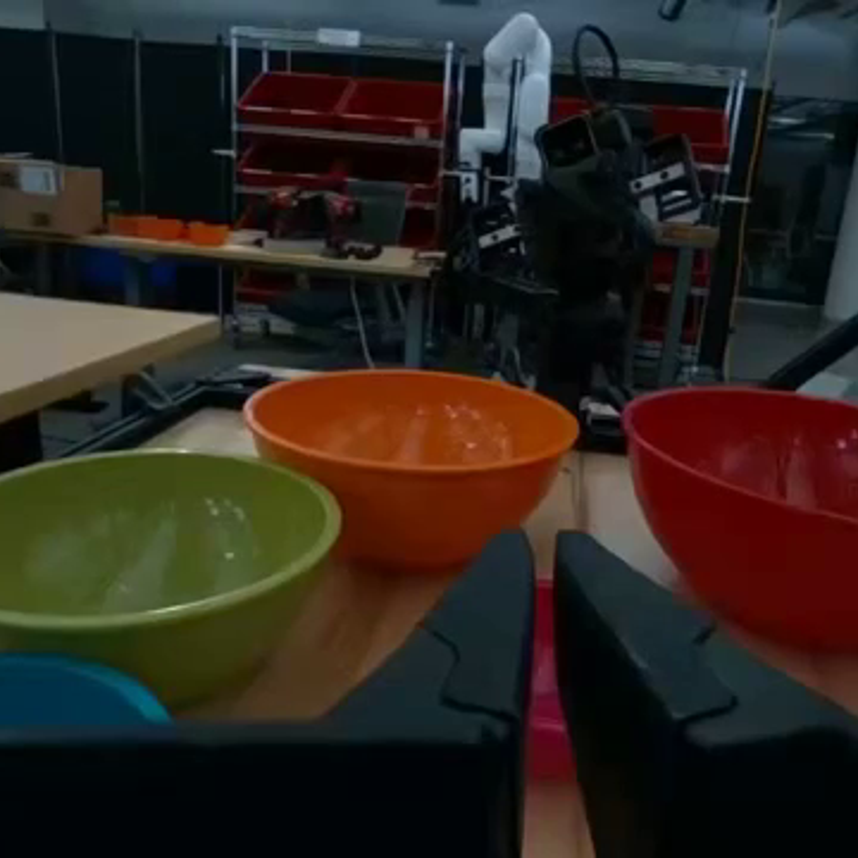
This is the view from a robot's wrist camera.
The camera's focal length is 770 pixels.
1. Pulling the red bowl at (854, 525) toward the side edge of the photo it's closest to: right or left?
right
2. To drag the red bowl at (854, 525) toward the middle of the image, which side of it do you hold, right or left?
left
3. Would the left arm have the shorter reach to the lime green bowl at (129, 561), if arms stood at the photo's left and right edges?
yes
